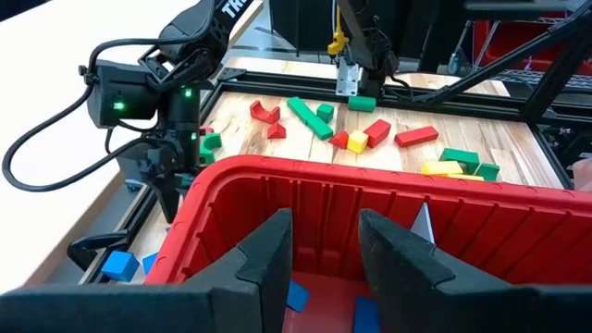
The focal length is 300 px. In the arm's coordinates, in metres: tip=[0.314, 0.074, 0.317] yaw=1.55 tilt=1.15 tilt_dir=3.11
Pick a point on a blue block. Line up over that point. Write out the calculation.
Blue block: at (120, 267)
Spot straight below the gripper: below the picture
Error right in the picture ≈ -0.247 m
Error up in the picture ≈ 0.129 m
Picture right, in the arm's axes = (cos(yaw), sin(yaw)) = (cos(1.55), sin(1.55)) = (0.021, 1.000)
Picture up, in the arm's axes = (-sin(yaw), cos(yaw)) = (-1.000, 0.021)
Move = error right × picture right + error up × picture up = -0.247 × (0.021, 1.000) + 0.129 × (-1.000, 0.021) = (-0.134, -0.244) m
Goal = tip + move = (0.314, 0.074) + (-0.134, -0.244) = (0.180, -0.170) m
Distance to move = √((-0.134)² + (-0.244)²) = 0.278 m
Lined up before the move (within 0.02 m)? 0.278 ≥ 0.02, so no
